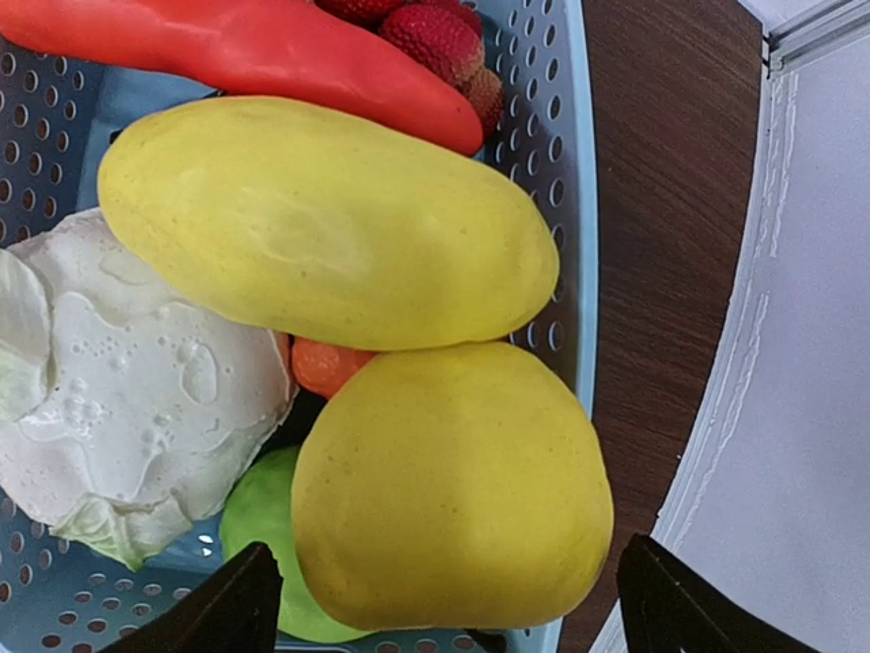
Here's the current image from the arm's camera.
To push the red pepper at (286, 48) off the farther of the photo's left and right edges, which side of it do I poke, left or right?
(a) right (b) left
b
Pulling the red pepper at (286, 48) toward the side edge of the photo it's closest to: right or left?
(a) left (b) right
a
